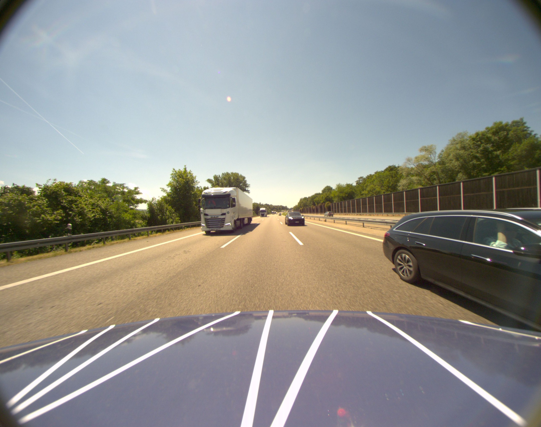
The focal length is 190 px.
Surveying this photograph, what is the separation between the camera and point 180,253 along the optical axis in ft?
27.0

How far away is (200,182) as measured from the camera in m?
29.6

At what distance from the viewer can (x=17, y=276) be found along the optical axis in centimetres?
577

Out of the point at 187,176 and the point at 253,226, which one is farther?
the point at 187,176

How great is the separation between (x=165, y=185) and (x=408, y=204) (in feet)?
149

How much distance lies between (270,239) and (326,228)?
8.04 m

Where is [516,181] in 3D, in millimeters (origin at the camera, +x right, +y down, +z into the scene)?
(27976, -3884, 21663)

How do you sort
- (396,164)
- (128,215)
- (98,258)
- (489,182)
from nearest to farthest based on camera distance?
(98,258)
(128,215)
(489,182)
(396,164)

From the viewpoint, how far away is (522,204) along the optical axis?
21.3 m

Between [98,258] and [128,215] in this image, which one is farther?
[128,215]

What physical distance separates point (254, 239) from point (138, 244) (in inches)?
278

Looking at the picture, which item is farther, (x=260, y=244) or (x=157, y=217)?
(x=157, y=217)

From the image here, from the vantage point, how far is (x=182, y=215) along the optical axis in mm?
27000

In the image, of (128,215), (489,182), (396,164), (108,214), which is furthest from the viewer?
(396,164)

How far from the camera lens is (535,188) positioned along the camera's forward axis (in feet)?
66.3

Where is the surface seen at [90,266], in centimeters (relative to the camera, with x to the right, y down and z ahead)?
(-628, 177, 658)

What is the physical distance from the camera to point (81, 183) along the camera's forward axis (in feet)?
57.1

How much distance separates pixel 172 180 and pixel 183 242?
71.2 feet

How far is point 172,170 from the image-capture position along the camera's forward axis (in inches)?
1165

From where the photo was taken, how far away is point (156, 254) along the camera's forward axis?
846 centimetres

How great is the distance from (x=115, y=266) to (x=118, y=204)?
40.6 feet

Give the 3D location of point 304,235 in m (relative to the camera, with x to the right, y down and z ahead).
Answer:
(2.18, 1.35, 12.63)

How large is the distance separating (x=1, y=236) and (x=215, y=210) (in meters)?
11.1
